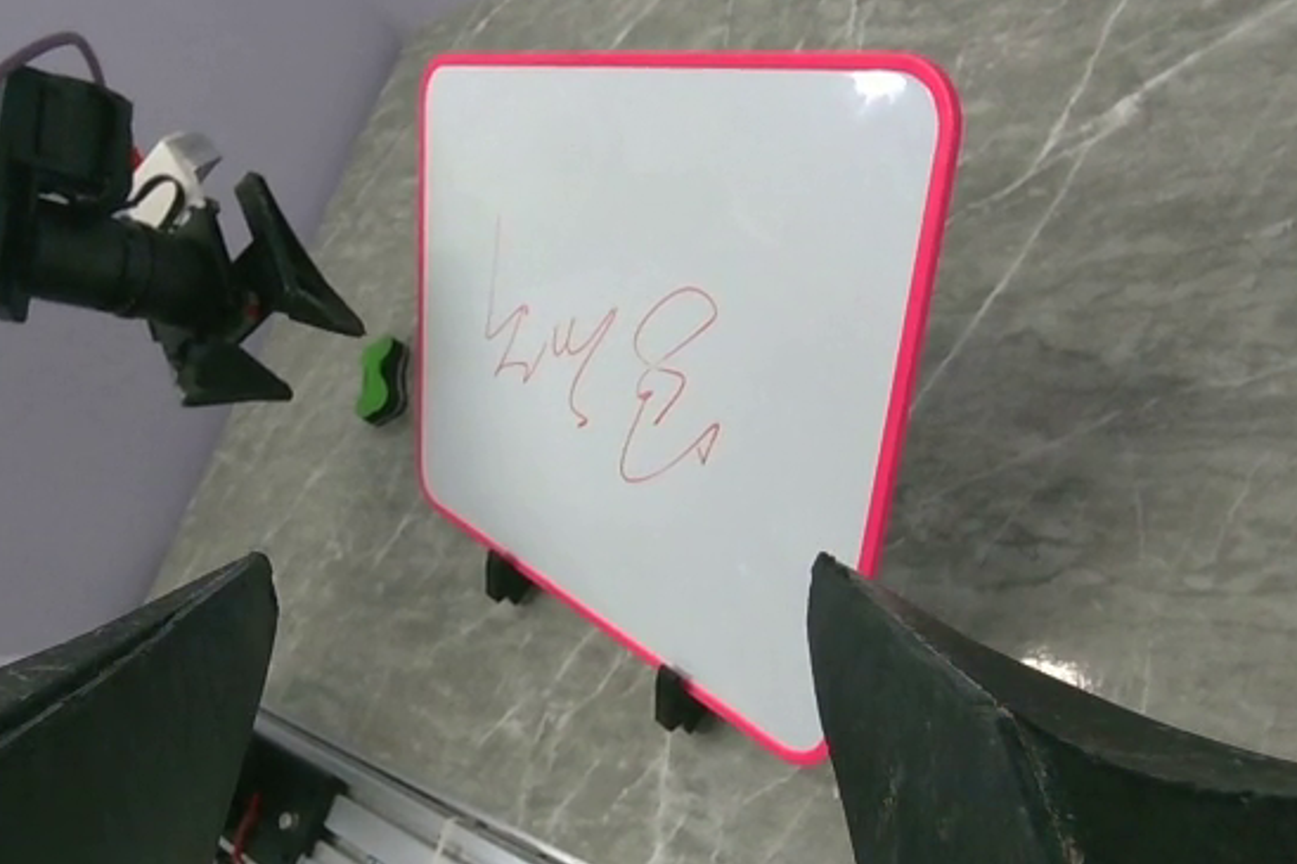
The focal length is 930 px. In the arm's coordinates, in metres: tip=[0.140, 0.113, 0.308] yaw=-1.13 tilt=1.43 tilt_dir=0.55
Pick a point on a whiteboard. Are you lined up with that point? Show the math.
Whiteboard: pixel (680, 252)
Spot straight below the gripper: (1044, 818)
Gap right in the image ≈ -0.059 m
Gap up in the image ≈ 0.217 m
Image right, in the arm's axes = (cos(yaw), sin(yaw)) = (cos(-1.13), sin(-1.13)) = (0.427, -0.904)
Image up, in the arm's axes = (-sin(yaw), cos(yaw)) = (0.904, 0.427)
Move = gap right * image right + gap up * image up = -0.059 * (0.427, -0.904) + 0.217 * (0.904, 0.427) = (0.171, 0.146) m
Goal = tip + move = (0.140, 0.113) + (0.171, 0.146) = (0.311, 0.259) m
Length of the move = sqrt(0.171^2 + 0.146^2) = 0.225 m
Lined up (within 0.02 m)? 0.225 >= 0.02, so no
